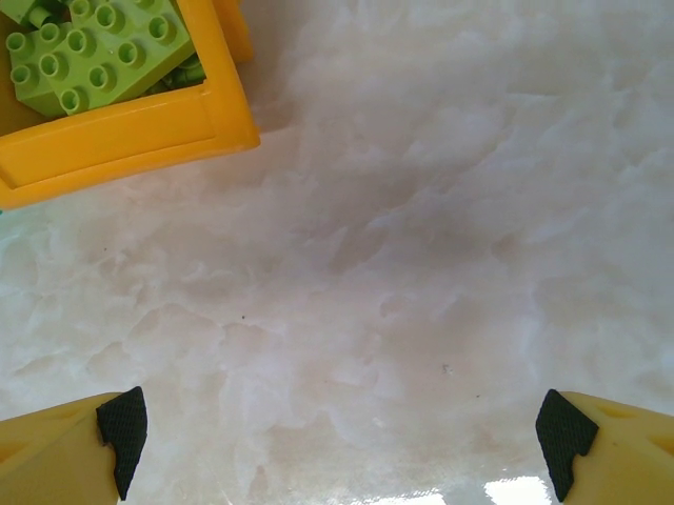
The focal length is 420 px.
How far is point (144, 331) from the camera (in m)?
0.195
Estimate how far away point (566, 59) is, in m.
0.181
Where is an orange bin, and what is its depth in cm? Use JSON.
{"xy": [50, 158], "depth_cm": 16.4}
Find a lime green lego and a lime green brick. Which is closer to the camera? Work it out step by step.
Lime green lego: at (34, 92), depth ≈ 18.6 cm
Lime green brick: at (124, 44), depth ≈ 16.1 cm
Depths: 16.1 < 18.6
Answer: lime green brick
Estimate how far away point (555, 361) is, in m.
0.170
